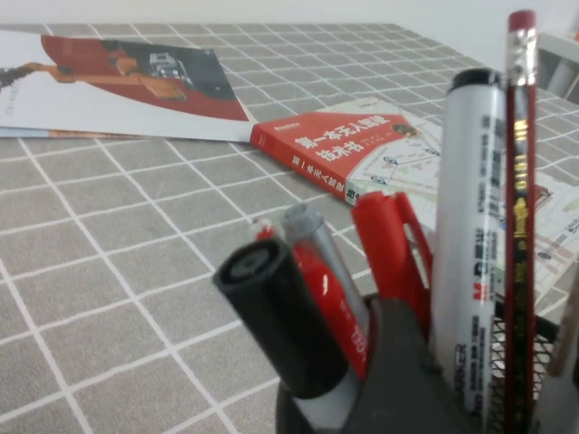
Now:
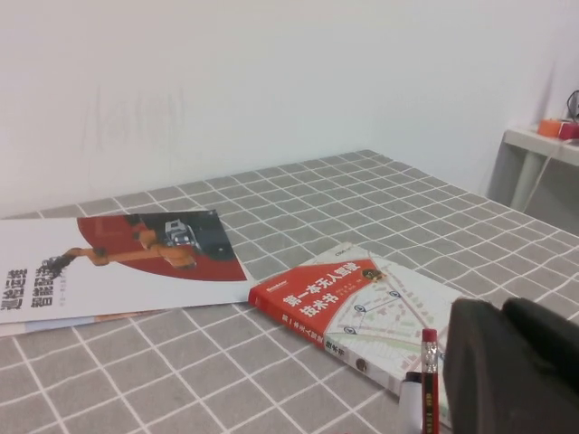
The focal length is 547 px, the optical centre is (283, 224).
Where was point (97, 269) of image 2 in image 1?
[59, 86]
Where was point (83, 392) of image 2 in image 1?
[24, 208]
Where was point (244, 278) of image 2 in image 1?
[246, 119]
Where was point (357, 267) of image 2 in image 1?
[386, 121]
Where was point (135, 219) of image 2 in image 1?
[113, 46]
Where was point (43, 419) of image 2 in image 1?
out of view
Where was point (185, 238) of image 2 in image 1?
[174, 72]
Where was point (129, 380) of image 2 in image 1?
[89, 202]
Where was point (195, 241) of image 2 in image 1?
[187, 77]
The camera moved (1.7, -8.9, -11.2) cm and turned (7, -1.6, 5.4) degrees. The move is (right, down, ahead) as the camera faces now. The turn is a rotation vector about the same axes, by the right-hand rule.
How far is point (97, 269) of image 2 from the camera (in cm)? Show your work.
In image 1: (59, 86)
Lens distortion: small
With the camera's turn undone = (59, 86) rotated by (-7, 1.6, -5.4) degrees = (73, 176)
Disparity in y = 176 − 269 = -93 px
Pixels from centre = 176 − 224 = -48 px
Depth = (focal length × move down − pixels from centre × move ahead) ÷ disparity = (547 × (-8.9) − (-48) × (-11.2)) ÷ (-93) = (-4868.3 − 537.6) ÷ (-93) = -5405.9 ÷ (-93) = 58.1 cm
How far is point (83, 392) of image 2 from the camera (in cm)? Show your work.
In image 1: (24, 208)
Lens distortion: small
With the camera's turn undone = (24, 208) rotated by (-7, 1.6, -5.4) degrees = (44, 298)
Disparity in y = 298 − 392 = -94 px
Pixels from centre = 298 − 224 = 74 px
Depth = (focal length × move down − pixels from centre × move ahead) ÷ disparity = (547 × (-8.9) − 74 × (-11.2)) ÷ (-94) = (-4868.3 − (-828.8)) ÷ (-94) = -4039.5 ÷ (-94) = 43.0 cm
